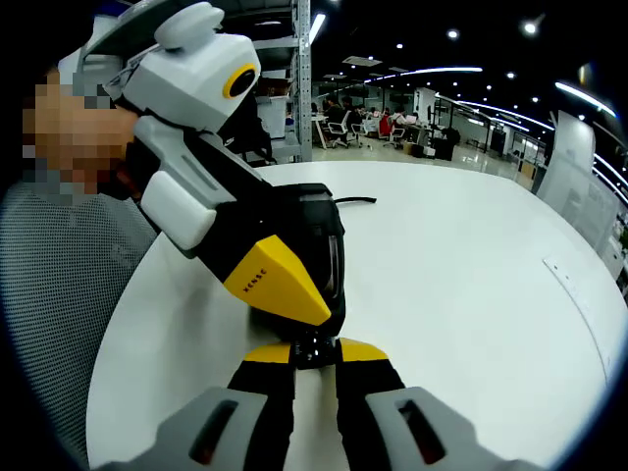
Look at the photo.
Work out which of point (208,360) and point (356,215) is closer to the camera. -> When point (208,360) and point (356,215) are compared by distance to the camera, the closer is point (208,360).
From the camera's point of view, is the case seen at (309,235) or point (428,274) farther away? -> Between point (428,274) and the case seen at (309,235), the one lying at greater depth is point (428,274).
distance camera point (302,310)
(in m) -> The depth at point (302,310) is 0.091 m.
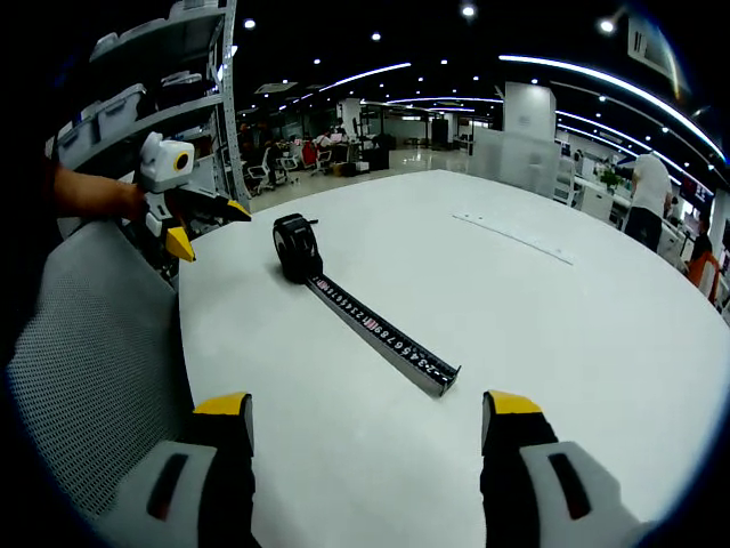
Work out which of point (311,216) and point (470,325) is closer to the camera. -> When point (311,216) and point (470,325) are compared by distance to the camera, the closer is point (470,325).
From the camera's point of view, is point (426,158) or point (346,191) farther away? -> Between point (346,191) and point (426,158), the one lying at greater depth is point (426,158).
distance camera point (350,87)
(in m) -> The depth at point (350,87) is 4.720 m.
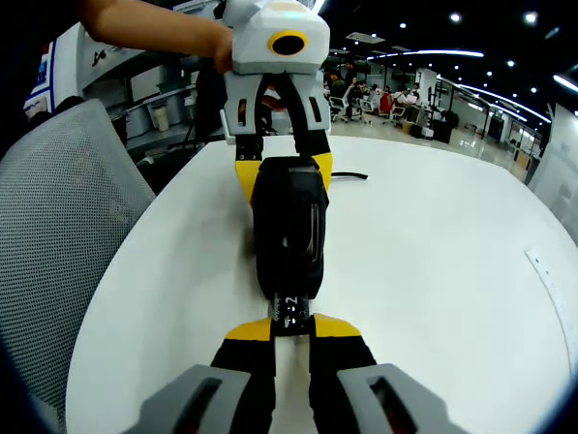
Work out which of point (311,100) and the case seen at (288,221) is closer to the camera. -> When point (311,100) and the case seen at (288,221) are compared by distance to the camera, the closer is the case seen at (288,221).
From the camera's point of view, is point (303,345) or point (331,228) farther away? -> Between point (331,228) and point (303,345), the one lying at greater depth is point (331,228).
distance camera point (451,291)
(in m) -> The depth at point (451,291) is 0.134 m.
